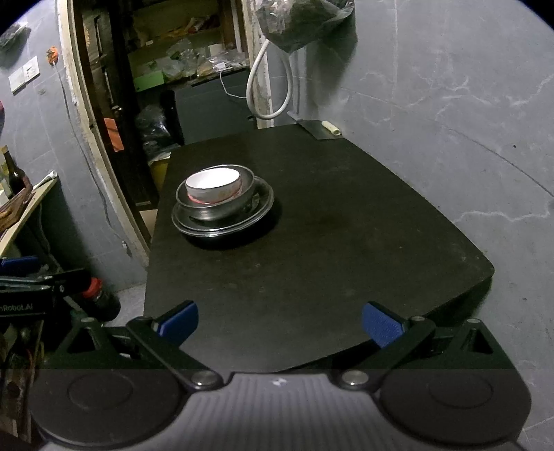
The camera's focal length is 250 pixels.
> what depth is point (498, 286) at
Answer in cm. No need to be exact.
29 centimetres
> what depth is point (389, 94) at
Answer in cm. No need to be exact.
43 centimetres
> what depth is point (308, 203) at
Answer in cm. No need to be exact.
44 centimetres
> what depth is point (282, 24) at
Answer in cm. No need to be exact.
47 centimetres
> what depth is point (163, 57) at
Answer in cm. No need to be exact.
158 centimetres
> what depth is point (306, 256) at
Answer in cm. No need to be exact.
34 centimetres
